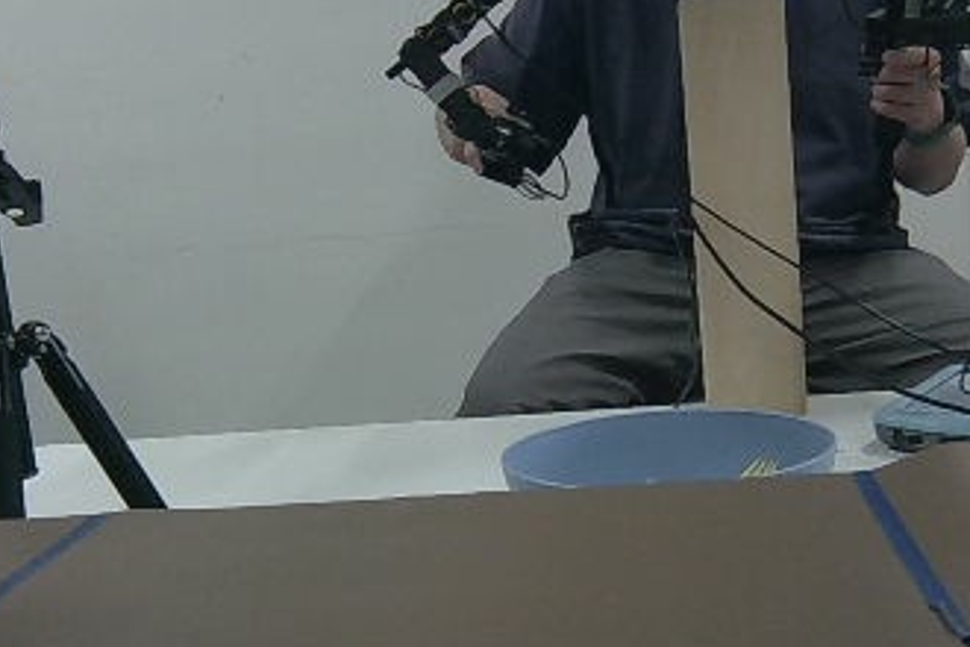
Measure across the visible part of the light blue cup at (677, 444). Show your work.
Actual size: about 19.9 cm
Opposite edges: (503, 456), (834, 434)
Size in pixels = sqrt((834 - 503)^2 + (456 - 434)^2) = 332 px
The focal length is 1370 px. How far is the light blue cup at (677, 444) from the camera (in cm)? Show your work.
Depth = focal length * actual size / size in pixels = 1370 * 19.9 / 332 = 82.1 cm
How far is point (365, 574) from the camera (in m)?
0.595
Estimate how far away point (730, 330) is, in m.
1.275
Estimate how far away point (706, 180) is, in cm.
126.0
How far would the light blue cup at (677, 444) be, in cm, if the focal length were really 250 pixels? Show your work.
Depth = focal length * actual size / size in pixels = 250 * 19.9 / 332 = 15.0 cm
